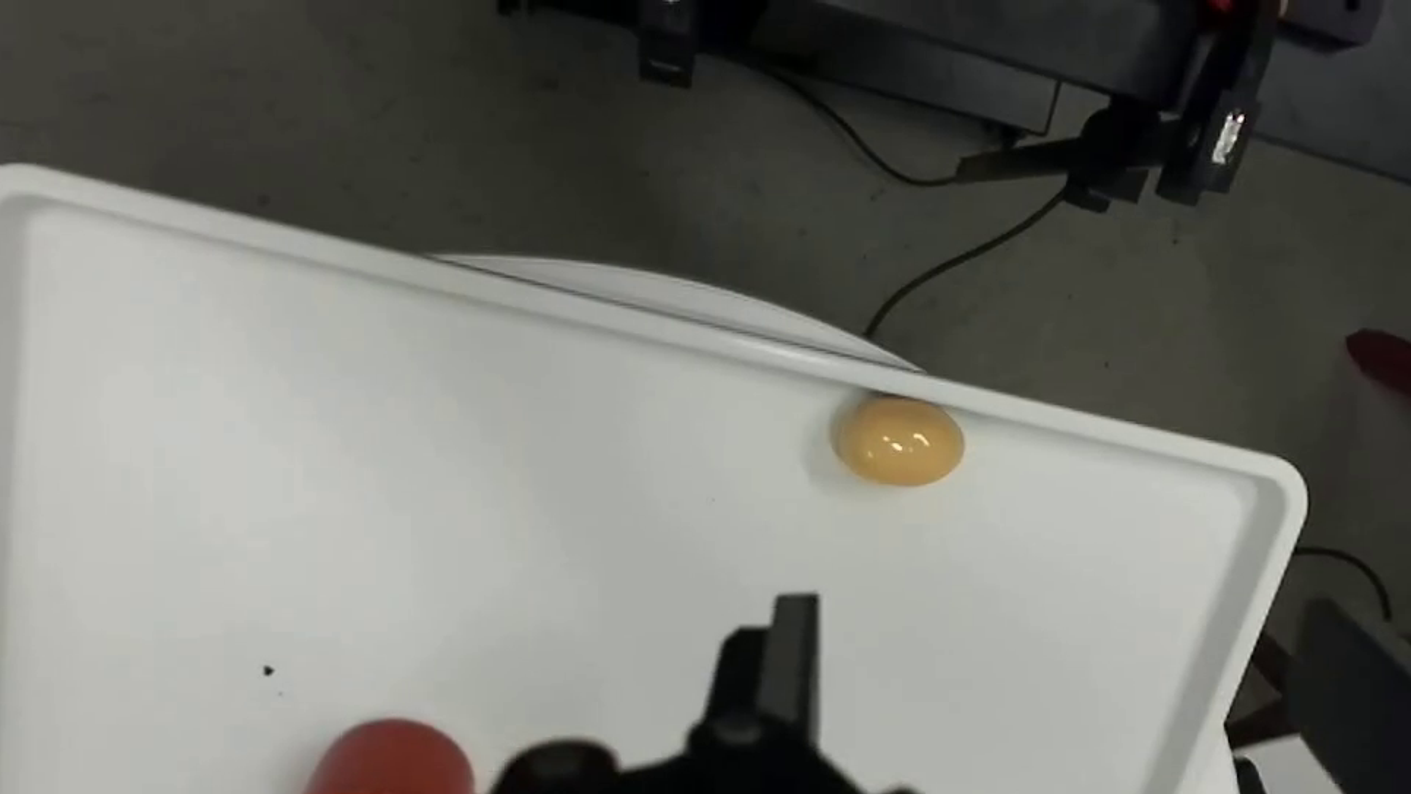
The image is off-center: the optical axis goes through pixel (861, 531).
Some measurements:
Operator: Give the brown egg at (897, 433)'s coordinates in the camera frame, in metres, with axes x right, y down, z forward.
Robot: [0.022, -0.047, 0.539]
